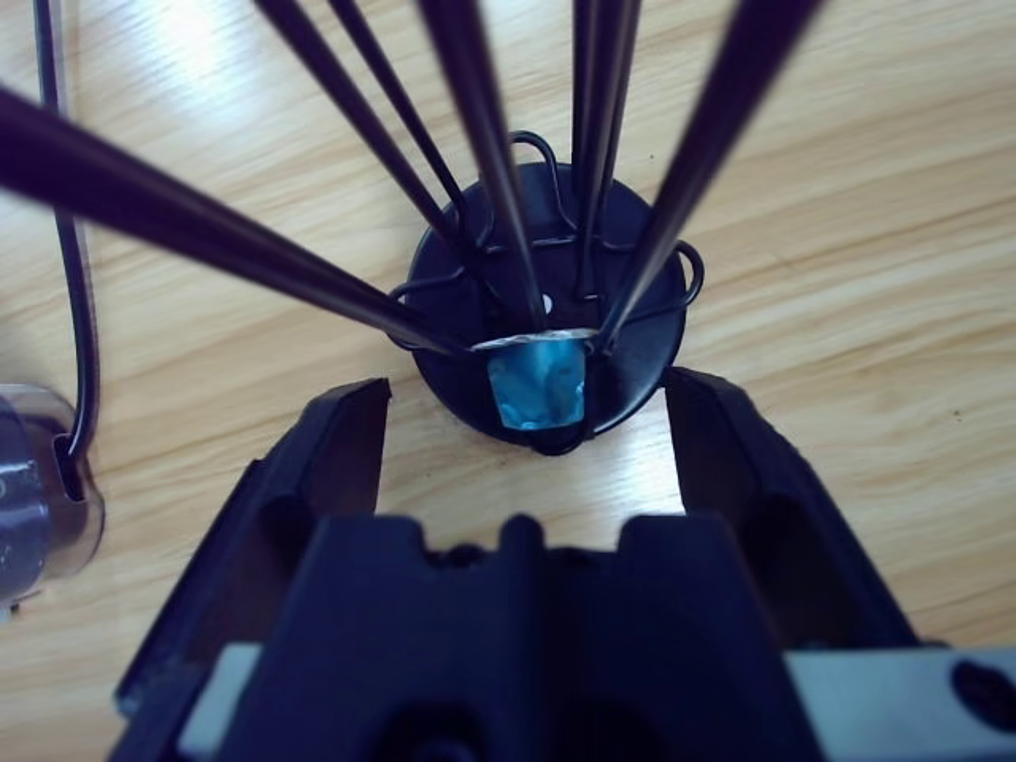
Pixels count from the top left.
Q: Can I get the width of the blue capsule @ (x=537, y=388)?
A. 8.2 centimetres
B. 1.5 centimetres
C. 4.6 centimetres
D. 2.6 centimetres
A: D
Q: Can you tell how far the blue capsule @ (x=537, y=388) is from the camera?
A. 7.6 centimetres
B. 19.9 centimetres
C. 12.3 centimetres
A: C
